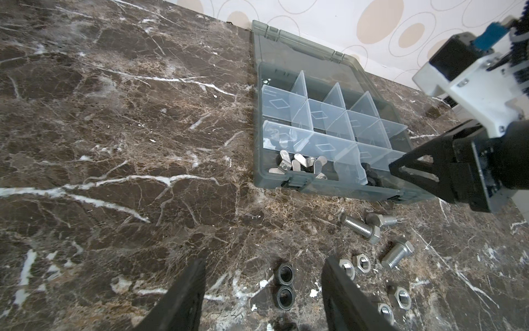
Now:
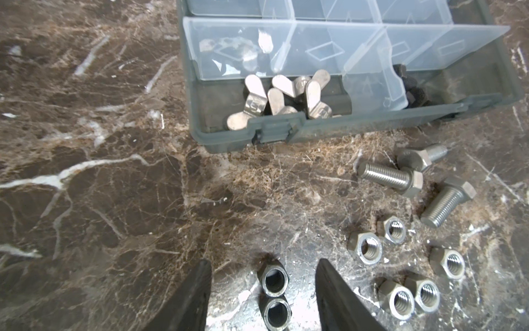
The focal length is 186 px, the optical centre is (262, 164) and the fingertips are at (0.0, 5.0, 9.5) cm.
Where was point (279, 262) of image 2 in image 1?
[289, 264]
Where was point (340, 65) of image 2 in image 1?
[333, 156]
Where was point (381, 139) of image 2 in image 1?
[356, 205]
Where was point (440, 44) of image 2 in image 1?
[388, 157]
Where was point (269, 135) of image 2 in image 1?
[295, 181]
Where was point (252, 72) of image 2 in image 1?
[284, 148]
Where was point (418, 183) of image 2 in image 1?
[377, 233]
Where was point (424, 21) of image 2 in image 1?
[379, 144]
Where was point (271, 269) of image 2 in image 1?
[284, 265]
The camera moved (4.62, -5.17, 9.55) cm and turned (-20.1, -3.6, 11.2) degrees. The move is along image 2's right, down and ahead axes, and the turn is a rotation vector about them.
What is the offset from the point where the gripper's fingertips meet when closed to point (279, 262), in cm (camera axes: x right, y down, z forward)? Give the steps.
Match in image 1: (289, 264)
Lens distortion: small
With the camera's turn undone = (289, 264) rotated by (20.1, 3.6, -11.2) degrees = (309, 184)
Shift in y = 184 − 262 = -78 px
Pixels from centre = 184 − 164 = 20 px
Depth = (focal length × move down − pixels from centre × move ahead) ÷ shift = (186 × (-5.17) − 20 × 9.55) ÷ (-78) = (-961.62 − 191) ÷ (-78) = -1152.62 ÷ (-78) = 14.8 cm
Right of the camera ≈ 1.4 cm
Down from the camera ≈ 7.3 cm
Offset = (right, down, depth) − fingertips = (1.4, 7.3, 14.8) − (0.0, 5.0, 9.5) = (1.4, 2.3, 5.3) cm
Between the fingers? no
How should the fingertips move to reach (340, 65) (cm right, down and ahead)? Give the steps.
Match in image 1: (333, 156)
Lens distortion: small
With the camera's turn undone = (333, 156) rotated by (20.1, 3.6, -11.2) degrees = (344, 68)
Shift in x = 344 − 340 = 4 px, too small to triangulate
Depth ≈ 17.6 cm
Right of the camera ≈ 7.4 cm
Down from the camera ≈ -8.8 cm
Offset = (right, down, depth) − fingertips = (7.4, -8.8, 17.6) − (0.0, 5.0, 9.5) = (7.4, -13.8, 8.1) cm
Between the fingers? no
